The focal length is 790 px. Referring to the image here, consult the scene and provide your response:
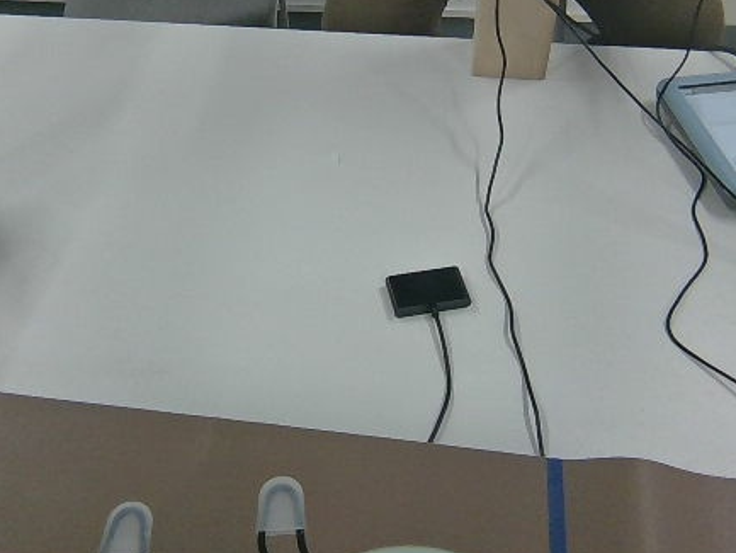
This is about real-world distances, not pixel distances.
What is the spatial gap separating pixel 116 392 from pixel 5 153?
0.391m

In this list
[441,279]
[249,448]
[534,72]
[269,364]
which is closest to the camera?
[249,448]

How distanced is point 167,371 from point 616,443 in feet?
1.277

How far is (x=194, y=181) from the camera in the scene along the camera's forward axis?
882 millimetres

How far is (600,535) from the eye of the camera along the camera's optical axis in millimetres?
498

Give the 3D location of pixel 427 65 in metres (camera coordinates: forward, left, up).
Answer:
(1.038, -0.079, 0.280)

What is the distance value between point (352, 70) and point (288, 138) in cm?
16.1

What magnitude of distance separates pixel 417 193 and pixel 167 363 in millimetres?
331

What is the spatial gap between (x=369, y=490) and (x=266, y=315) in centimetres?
27.4

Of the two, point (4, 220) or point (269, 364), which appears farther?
point (4, 220)

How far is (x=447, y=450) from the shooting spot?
0.537 m

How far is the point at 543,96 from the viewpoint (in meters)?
0.991

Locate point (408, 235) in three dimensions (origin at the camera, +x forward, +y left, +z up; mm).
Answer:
(826, -43, 43)

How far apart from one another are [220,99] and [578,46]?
489 mm

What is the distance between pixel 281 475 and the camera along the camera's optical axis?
20.63 inches

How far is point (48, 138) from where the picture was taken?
0.934 m

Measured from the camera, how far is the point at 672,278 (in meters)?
0.788

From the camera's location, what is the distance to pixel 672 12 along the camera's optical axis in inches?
44.02

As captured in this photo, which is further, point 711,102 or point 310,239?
point 711,102

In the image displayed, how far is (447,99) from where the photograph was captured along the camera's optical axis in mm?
989

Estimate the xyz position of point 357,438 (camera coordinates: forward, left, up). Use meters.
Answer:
(0.543, 0.007, -0.110)

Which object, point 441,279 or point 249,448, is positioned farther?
point 441,279

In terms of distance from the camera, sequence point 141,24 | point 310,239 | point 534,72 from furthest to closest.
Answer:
point 141,24 > point 534,72 > point 310,239
